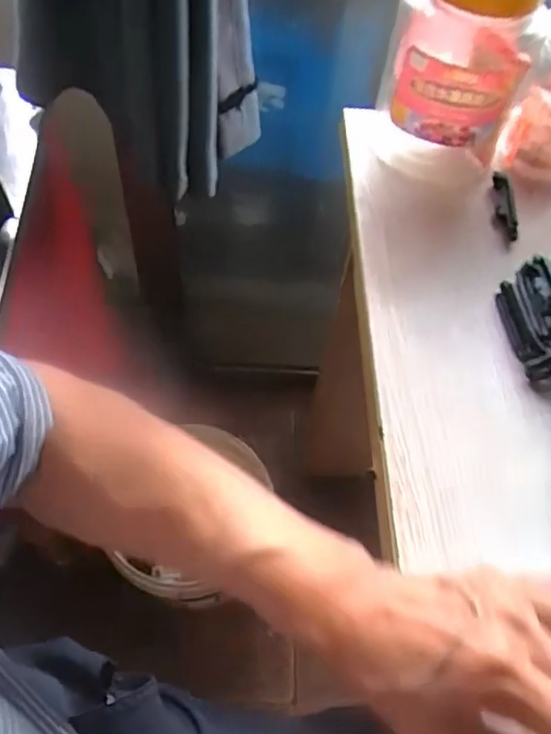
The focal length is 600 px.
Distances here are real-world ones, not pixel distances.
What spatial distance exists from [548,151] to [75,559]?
88.9 centimetres

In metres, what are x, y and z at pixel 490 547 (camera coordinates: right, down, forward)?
(0.135, 0.114, 0.371)

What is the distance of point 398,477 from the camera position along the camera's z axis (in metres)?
0.388

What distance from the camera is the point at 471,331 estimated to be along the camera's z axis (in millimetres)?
454

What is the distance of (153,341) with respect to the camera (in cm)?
140.2

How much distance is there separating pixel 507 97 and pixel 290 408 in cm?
86.0

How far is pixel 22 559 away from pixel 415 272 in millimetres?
826

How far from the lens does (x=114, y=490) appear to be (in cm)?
31.8

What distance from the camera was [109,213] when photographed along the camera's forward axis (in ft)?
3.868

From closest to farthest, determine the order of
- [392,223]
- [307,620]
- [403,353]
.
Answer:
1. [307,620]
2. [403,353]
3. [392,223]

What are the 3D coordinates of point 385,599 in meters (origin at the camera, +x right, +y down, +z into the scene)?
(0.054, 0.115, 0.290)

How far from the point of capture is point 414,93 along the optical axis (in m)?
0.481

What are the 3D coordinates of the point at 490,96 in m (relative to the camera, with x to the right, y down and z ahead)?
(0.165, -0.206, 0.471)

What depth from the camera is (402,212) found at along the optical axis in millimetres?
522

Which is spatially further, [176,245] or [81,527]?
[176,245]

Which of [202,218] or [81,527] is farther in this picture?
[202,218]

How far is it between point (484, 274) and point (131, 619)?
0.828 meters

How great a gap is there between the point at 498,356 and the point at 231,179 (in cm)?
94.7

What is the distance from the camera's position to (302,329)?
4.618ft

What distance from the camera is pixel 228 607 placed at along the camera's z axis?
0.996 m

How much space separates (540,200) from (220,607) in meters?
0.785

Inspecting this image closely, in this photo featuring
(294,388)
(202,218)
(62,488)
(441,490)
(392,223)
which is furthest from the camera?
(202,218)

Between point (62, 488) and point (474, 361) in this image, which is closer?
point (62, 488)
